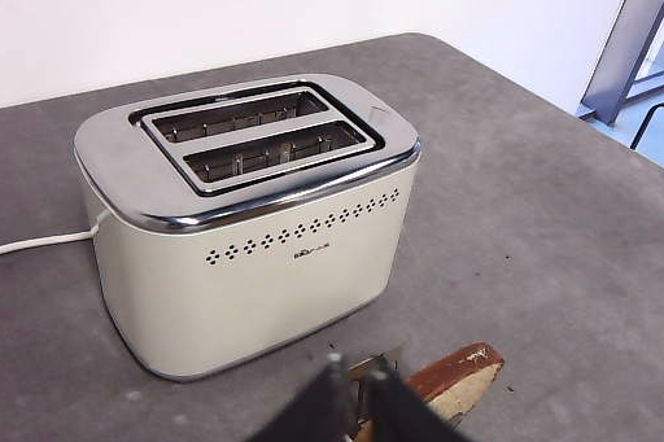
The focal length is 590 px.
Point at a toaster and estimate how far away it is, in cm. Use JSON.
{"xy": [250, 223], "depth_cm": 38.8}
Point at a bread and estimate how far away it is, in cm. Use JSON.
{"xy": [451, 377], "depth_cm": 37.2}
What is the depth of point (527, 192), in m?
0.78
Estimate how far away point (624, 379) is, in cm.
56.1
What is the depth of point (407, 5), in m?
1.11
